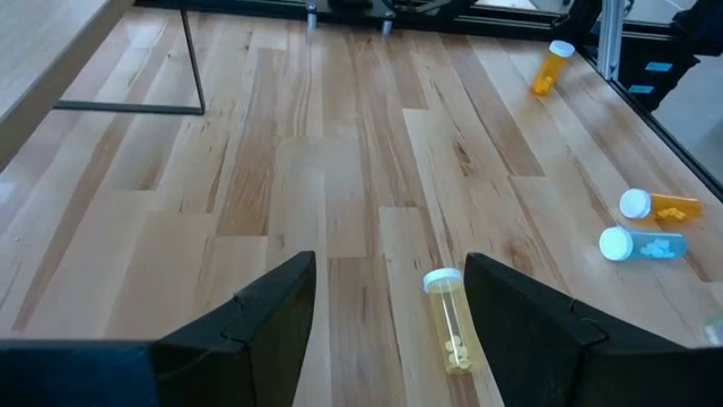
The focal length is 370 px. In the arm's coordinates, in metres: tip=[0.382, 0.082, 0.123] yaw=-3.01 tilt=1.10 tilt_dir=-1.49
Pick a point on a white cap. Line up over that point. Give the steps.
White cap: at (443, 277)
Spot straight below the gripper: (357, 400)
Error right in the picture ≈ 0.055 m
Error up in the picture ≈ 0.070 m
Picture right, in the arm's axes = (cos(yaw), sin(yaw)) = (cos(-3.01), sin(-3.01)) = (-0.991, -0.131)
Picture up, in the arm's axes = (-sin(yaw), cos(yaw)) = (0.131, -0.991)
Move = error right × picture right + error up × picture up = 0.055 × (-0.991, -0.131) + 0.070 × (0.131, -0.991) = (-0.045, -0.077) m
New position = tip + move = (0.382, 0.082) + (-0.045, -0.077) = (0.337, 0.005) m
Distance to move = √((-0.045)² + (-0.077)²) = 0.089 m
Lined up before the move (within 0.02 m)? 0.089 ≥ 0.02, so no
